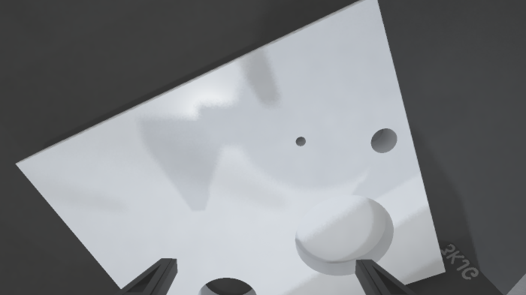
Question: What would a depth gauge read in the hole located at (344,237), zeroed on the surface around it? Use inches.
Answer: 0.4 inches.

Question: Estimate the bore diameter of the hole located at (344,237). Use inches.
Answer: 2.1 inches.

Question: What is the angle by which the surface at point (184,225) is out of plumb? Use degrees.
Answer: 90°.

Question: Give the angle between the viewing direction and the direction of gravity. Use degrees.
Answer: 20°.

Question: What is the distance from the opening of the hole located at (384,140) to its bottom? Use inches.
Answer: 0.6 inches.

